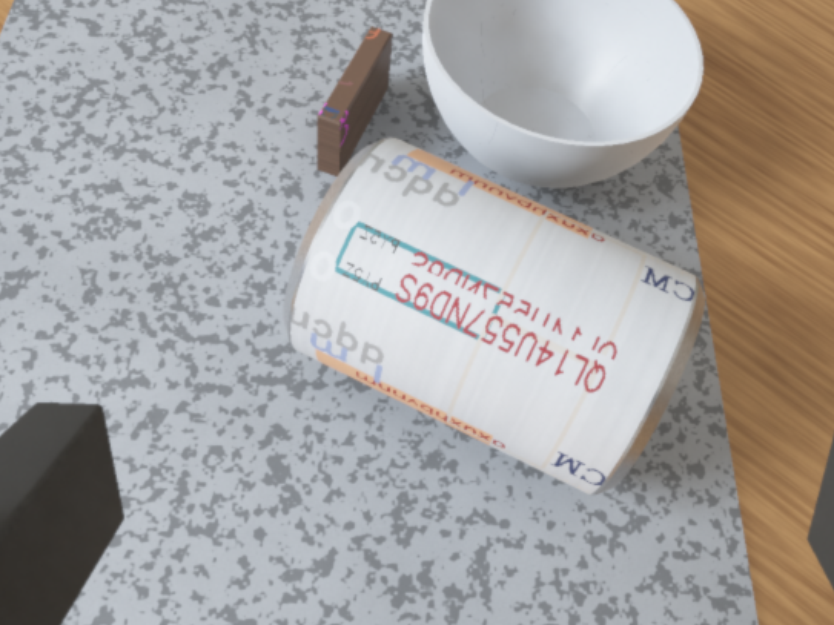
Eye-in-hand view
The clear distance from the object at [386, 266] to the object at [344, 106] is 3 cm.
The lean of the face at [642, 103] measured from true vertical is 31 deg.
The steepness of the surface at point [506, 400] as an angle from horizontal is 63 deg.
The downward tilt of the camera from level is 60 deg.
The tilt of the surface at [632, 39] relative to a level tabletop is 69 deg.
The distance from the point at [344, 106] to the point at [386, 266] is 10 cm.
